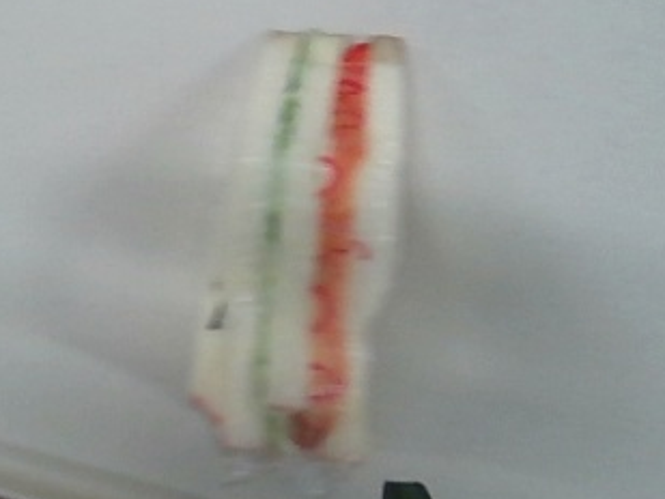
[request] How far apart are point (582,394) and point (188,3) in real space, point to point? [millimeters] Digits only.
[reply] 206
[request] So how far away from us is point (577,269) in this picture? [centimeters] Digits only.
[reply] 32.0
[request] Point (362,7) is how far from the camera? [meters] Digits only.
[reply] 0.291
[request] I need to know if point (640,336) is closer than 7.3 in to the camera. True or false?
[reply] False.
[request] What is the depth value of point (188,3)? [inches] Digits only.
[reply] 11.3
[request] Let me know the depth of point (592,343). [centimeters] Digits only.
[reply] 32.8
